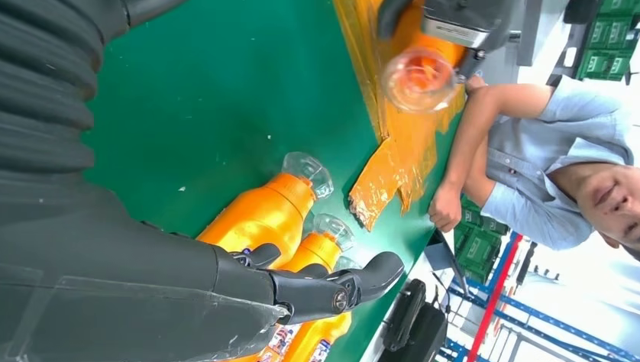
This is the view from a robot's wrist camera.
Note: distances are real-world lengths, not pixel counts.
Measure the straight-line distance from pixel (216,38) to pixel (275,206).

14.8 cm

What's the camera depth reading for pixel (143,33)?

22.2 cm

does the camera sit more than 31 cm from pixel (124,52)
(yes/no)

no

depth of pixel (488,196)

82.4 cm

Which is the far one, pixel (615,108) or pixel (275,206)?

pixel (615,108)

